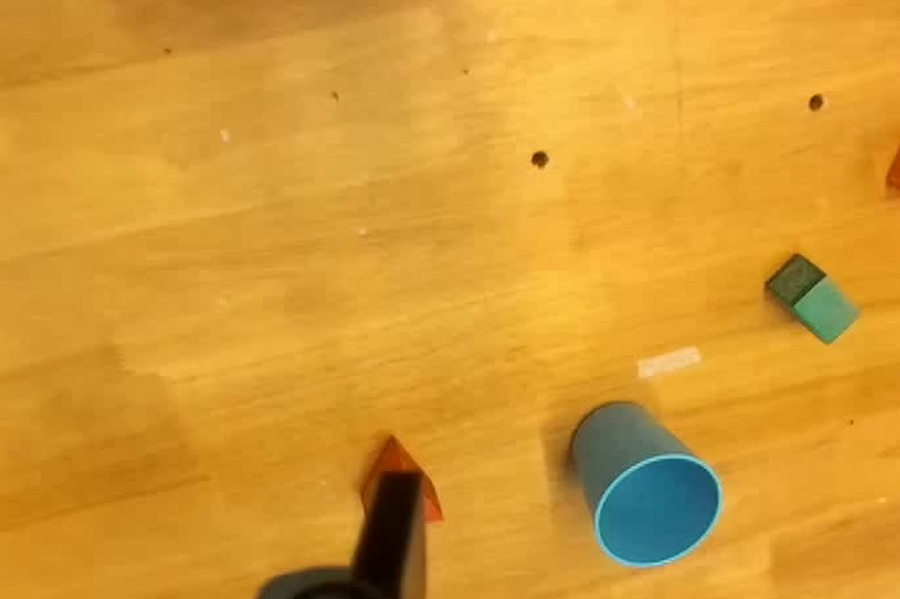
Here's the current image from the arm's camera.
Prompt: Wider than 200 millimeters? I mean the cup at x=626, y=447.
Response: no

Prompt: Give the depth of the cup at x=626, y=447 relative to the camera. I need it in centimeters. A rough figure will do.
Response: It's about 58 centimeters away.

